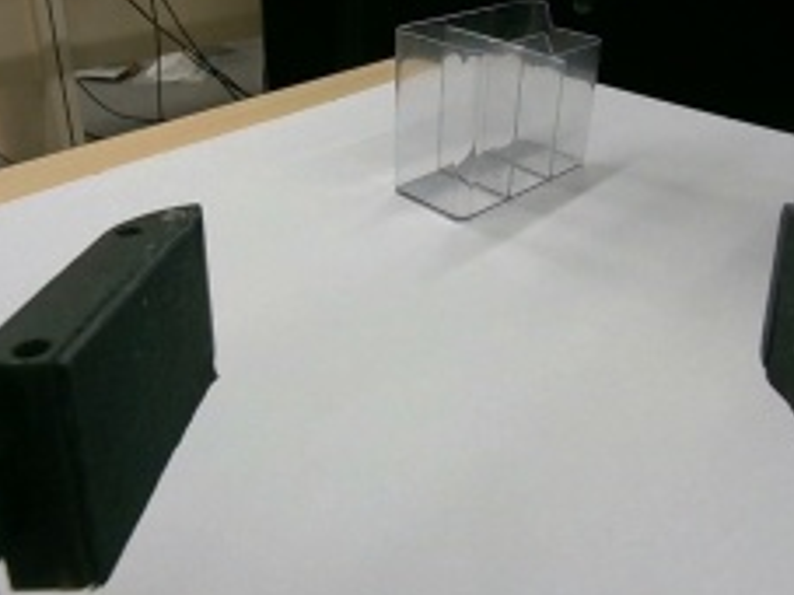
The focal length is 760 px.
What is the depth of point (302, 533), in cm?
24.3
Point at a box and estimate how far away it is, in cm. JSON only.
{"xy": [494, 71], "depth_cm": 41.1}
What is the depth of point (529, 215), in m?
0.447
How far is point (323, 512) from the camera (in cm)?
25.0
